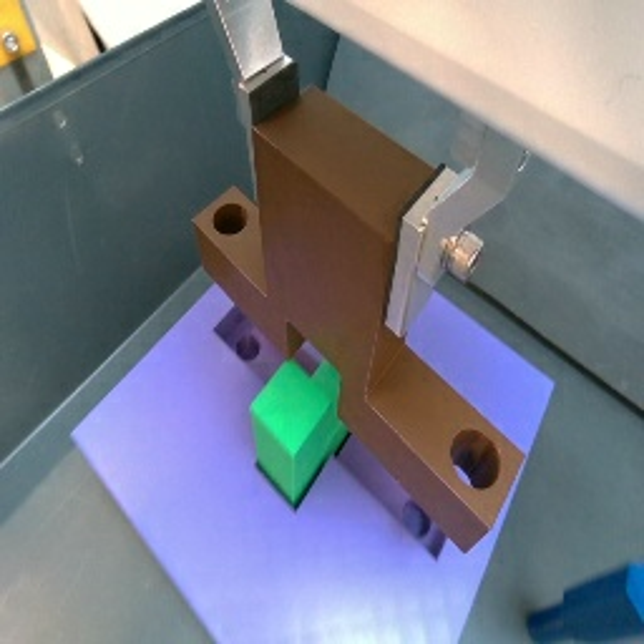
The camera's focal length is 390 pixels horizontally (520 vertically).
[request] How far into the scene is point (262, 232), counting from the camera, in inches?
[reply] The camera is 6.4in from point (262, 232).
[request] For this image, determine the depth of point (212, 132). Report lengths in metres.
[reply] Roughly 0.347m.
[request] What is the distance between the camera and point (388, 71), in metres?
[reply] 0.399m, roughly.
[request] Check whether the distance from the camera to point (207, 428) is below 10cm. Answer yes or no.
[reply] no
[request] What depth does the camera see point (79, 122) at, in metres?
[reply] Maybe 0.266m.
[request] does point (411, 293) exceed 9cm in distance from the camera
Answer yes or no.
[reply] yes
